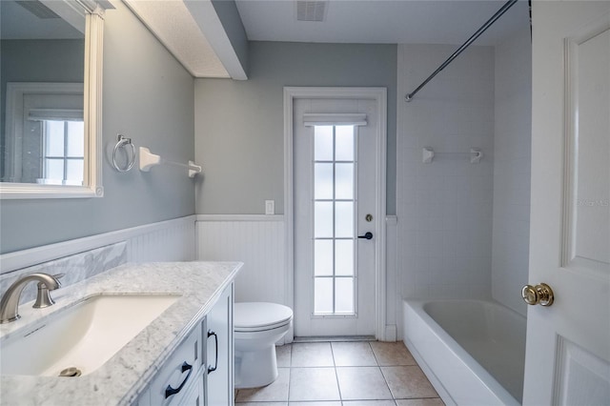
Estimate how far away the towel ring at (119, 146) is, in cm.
124.4
